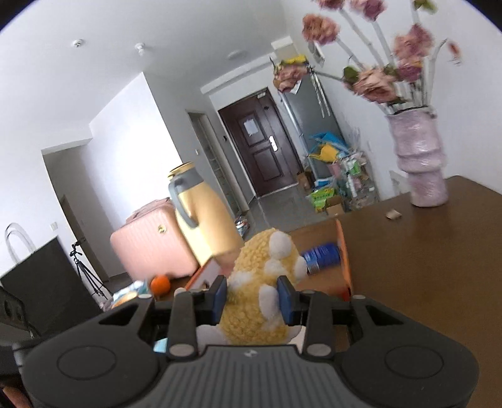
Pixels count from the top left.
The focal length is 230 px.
3D distance between the yellow-and-white plush toy at (251,318) and the yellow bottle at (204,220): 18.2 inches
the yellow bottle_width: 5.0 inches
the yellow bottle longest visible dimension: 9.8 inches
depth at the pink case: 26.9 inches
